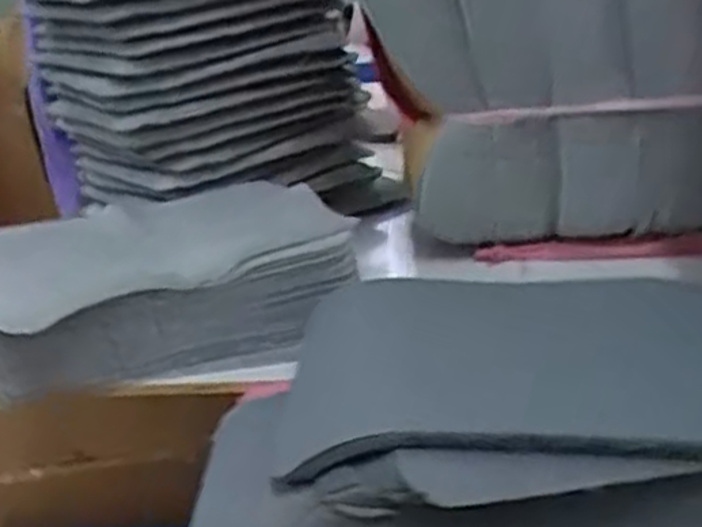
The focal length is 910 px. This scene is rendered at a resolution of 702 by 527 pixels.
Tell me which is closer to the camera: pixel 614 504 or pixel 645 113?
pixel 614 504

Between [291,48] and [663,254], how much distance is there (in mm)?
341

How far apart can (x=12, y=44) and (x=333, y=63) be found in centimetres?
193.6

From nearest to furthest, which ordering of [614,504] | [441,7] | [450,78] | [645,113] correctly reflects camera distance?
[614,504], [645,113], [441,7], [450,78]

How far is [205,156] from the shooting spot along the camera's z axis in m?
0.70

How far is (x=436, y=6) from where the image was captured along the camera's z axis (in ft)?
2.29

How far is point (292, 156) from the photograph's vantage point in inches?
29.24

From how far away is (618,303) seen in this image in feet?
1.60

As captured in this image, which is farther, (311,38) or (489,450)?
(311,38)

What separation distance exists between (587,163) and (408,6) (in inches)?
8.19

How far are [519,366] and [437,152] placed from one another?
19.3 cm

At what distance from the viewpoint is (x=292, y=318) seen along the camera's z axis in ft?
1.81

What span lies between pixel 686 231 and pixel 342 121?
295mm

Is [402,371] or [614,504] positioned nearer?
[614,504]

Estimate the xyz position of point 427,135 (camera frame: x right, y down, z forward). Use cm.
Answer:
(5.5, -9.2, 65.4)

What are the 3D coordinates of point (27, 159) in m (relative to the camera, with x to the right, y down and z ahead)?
(-0.920, -0.296, 2.555)

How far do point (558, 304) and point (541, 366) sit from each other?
0.06 m

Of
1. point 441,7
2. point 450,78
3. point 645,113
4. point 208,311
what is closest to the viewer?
point 208,311

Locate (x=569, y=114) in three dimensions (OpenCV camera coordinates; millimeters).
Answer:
(147, -100, 615)

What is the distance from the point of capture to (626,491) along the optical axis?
334mm

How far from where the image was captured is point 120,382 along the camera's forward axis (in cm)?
52.6

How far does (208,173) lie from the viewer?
0.71m

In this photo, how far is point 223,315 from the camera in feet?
1.76
